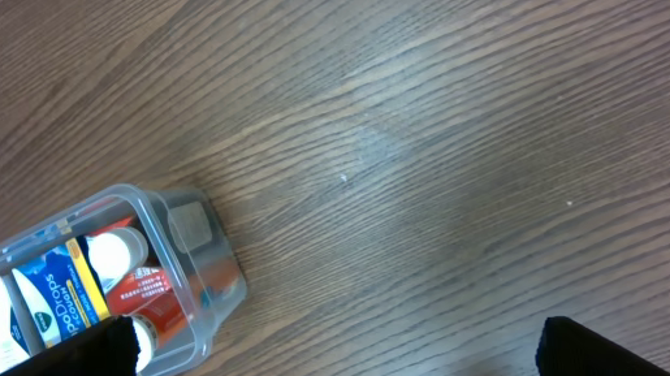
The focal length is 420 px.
A string stretched from the point at (215,348) to the point at (459,253) would measure 23.8 cm.
The point at (44,195) and the point at (12,297) are 9.8 cm apart.
The distance between the lens and the point at (406,147) is 33.2 cm.
